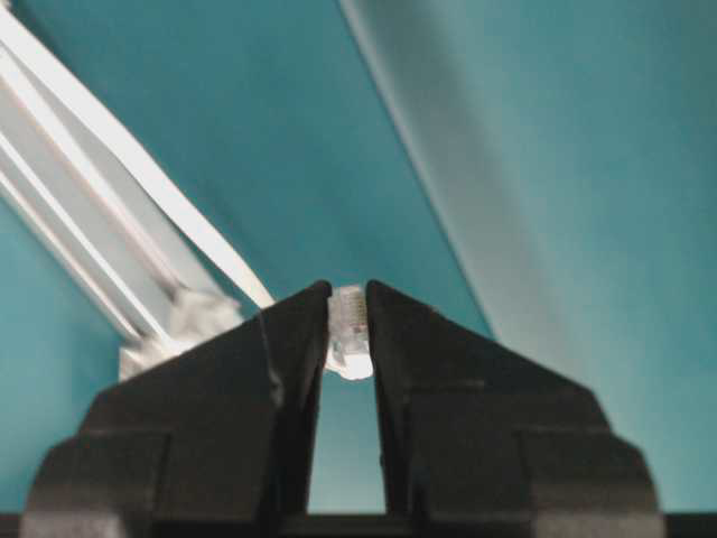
* **farthest of the spot at pixel (521, 89) and the spot at pixel (112, 56):** spot at pixel (521, 89)
* **farthest of the spot at pixel (95, 508) and the spot at pixel (95, 386):** spot at pixel (95, 386)
* **the spot at pixel (355, 454) camera range (cm):** 34.5
* **the spot at pixel (454, 118) ↔ the spot at pixel (521, 89) distance (cm):** 3.9
* **the spot at pixel (642, 238) depth value (cm):** 37.1
